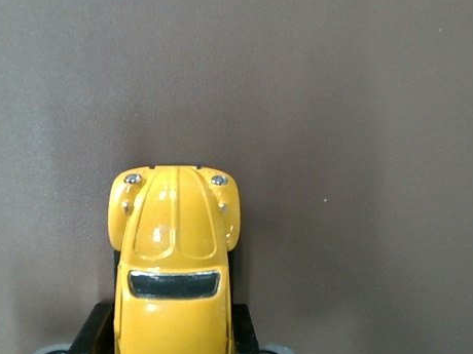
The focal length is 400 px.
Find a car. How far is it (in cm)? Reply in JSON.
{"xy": [174, 283], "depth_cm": 12.4}
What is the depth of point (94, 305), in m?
0.157
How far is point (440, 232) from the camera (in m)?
0.171
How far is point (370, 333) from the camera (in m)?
0.169
